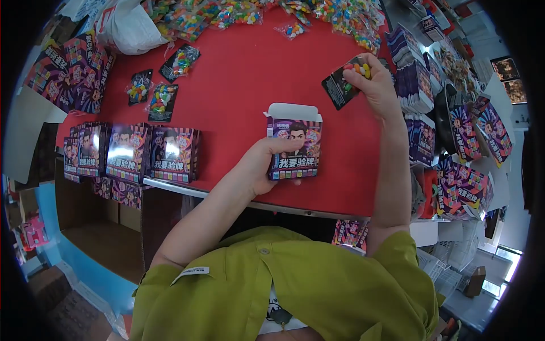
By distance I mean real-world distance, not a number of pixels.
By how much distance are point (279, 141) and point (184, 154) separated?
0.165m

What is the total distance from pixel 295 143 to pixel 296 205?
5.72 inches

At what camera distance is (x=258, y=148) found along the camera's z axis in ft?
0.793

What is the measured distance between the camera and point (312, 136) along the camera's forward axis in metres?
0.272

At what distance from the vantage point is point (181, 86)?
11.97 inches

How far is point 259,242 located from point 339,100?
0.843 feet

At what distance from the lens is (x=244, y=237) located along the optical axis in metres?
0.323

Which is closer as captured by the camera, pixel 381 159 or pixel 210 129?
pixel 381 159

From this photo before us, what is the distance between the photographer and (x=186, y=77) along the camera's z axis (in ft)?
0.993

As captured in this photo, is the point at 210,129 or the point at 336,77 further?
the point at 210,129

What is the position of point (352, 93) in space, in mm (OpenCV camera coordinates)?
(138, -128, 245)

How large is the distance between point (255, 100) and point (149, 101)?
0.234 metres

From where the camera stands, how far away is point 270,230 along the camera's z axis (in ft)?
1.142

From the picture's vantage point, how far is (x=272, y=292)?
6.94 inches

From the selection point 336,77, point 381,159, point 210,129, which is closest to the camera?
point 336,77

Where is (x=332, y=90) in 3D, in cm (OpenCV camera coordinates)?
(9.7, -12.3, 23.7)

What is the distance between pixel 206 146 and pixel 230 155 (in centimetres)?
5.2

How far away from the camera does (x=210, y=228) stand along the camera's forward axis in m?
0.248

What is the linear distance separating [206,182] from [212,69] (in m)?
0.235

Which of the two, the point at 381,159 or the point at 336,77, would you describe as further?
the point at 381,159

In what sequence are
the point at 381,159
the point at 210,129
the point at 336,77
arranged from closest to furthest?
the point at 336,77 → the point at 381,159 → the point at 210,129

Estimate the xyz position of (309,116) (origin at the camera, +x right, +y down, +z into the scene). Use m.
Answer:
(0.063, -0.085, 0.264)

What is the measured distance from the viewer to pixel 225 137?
0.333 meters
